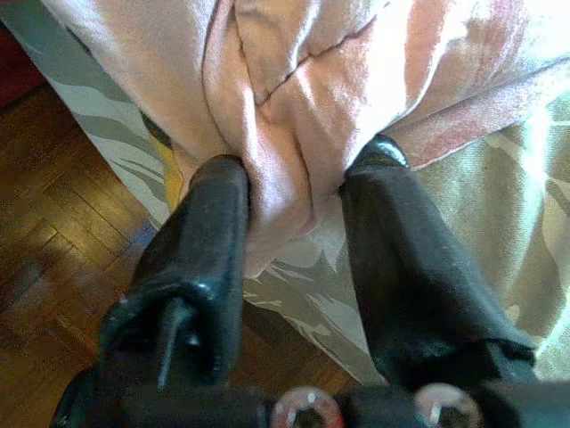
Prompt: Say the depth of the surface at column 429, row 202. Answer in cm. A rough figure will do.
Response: That's 7 cm.

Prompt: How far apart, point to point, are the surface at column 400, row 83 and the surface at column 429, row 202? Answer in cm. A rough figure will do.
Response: About 3 cm.

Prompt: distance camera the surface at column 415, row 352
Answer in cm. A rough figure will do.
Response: Roughly 6 cm from the viewpoint.

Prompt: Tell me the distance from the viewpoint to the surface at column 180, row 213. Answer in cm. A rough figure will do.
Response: 7 cm.

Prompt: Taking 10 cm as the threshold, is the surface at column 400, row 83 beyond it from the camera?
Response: no

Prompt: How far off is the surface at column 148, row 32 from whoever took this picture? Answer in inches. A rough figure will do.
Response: The camera is 3 in from the surface at column 148, row 32.

